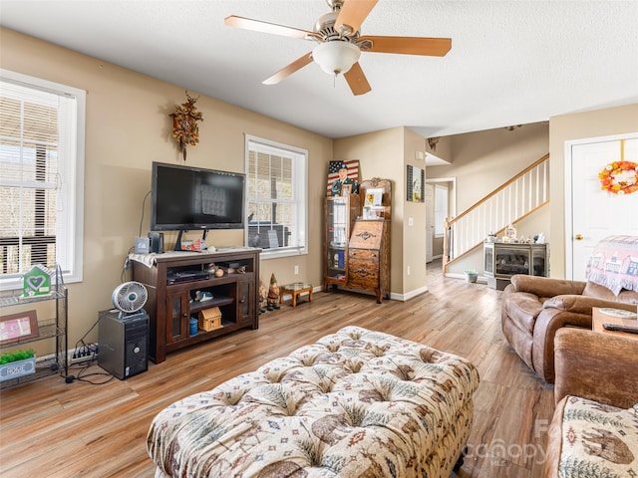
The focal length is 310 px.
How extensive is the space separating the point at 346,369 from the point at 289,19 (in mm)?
2305

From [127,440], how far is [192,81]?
3.05 m

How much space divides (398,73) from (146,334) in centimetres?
315

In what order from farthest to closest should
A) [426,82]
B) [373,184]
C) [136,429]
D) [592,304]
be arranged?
1. [373,184]
2. [426,82]
3. [592,304]
4. [136,429]

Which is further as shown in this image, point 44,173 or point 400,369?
point 44,173

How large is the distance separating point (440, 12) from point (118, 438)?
3225 mm

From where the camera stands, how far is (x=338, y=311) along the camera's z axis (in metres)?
4.09

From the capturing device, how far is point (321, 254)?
5.24 meters

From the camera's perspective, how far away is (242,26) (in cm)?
174

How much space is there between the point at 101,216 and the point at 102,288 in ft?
2.09

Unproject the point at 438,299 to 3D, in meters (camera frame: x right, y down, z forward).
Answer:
(1.83, 0.92, 4.80)

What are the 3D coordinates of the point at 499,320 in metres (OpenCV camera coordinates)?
(2.20, 0.99, 3.80)

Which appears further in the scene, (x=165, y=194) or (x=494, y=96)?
(x=494, y=96)

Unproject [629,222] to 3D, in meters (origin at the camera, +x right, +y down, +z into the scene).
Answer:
(3.77, -0.20, 3.80)

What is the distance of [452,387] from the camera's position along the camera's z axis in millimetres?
1343

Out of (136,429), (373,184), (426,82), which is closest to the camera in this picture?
(136,429)

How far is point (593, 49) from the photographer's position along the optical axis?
2512 millimetres

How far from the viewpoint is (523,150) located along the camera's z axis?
6898 mm

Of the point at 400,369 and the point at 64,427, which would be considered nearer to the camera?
the point at 400,369

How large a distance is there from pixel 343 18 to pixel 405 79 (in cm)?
177

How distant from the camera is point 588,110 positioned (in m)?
3.89

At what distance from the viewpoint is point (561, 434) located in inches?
40.7

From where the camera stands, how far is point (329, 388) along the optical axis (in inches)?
52.1
